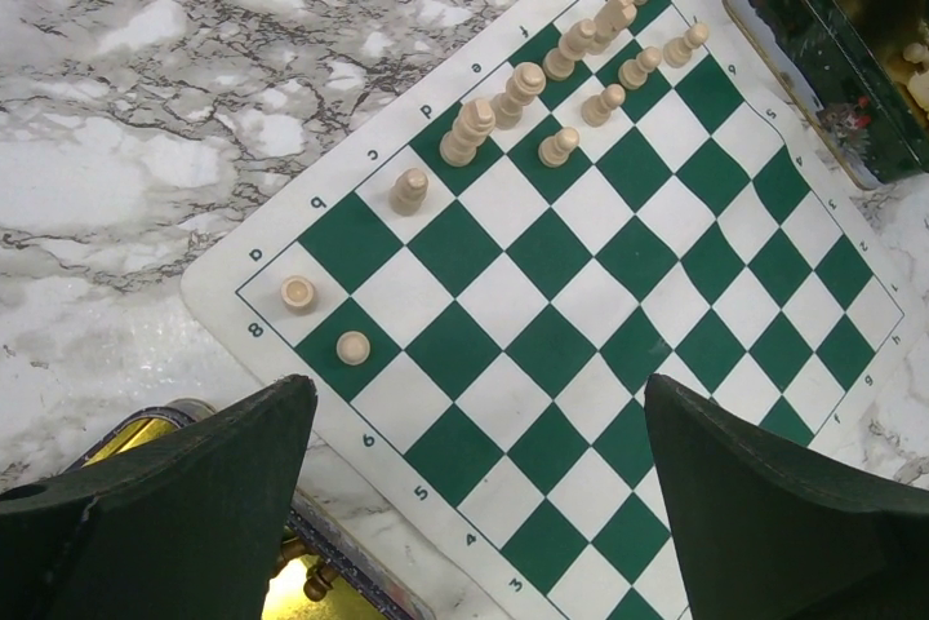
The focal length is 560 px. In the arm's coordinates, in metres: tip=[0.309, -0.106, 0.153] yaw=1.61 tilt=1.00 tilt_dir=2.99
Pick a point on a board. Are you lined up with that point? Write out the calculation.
Board: at (675, 257)
Where the gripper would land if lowered straight down: (409, 382)
Offset right in the image ≈ 0.153 m
Offset up in the image ≈ 0.071 m
Image right, in the arm's axes = (cos(yaw), sin(yaw)) = (cos(1.61), sin(1.61)) = (-0.039, 0.999)
Image up, in the arm's axes = (-sin(yaw), cos(yaw)) = (-0.999, -0.039)
Move = offset right · image right + offset up · image up = 0.153 · (-0.039, 0.999) + 0.071 · (-0.999, -0.039) = (-0.077, 0.150) m
New position = tip + move = (0.309, -0.106) + (-0.077, 0.150) = (0.232, 0.044) m
Distance to move = √((-0.077)² + 0.150²) = 0.169 m
Lined up (within 0.02 m)? 0.169 ≥ 0.02, so no
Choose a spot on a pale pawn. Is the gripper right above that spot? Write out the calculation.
Pale pawn: at (600, 106)
Where the gripper would land if lowered straight down: (409, 382)
Offset right in the image ≈ 0.099 m
Offset up in the image ≈ 0.148 m
Image right, in the arm's axes = (cos(yaw), sin(yaw)) = (cos(1.61), sin(1.61)) = (-0.039, 0.999)
Image up, in the arm's axes = (-sin(yaw), cos(yaw)) = (-0.999, -0.039)
Move = offset right · image right + offset up · image up = 0.099 · (-0.039, 0.999) + 0.148 · (-0.999, -0.039) = (-0.152, 0.093) m
New position = tip + move = (0.309, -0.106) + (-0.152, 0.093) = (0.157, -0.013) m
Distance to move = √((-0.152)² + 0.093²) = 0.178 m
Lined up (within 0.02 m)? 0.178 ≥ 0.02, so no
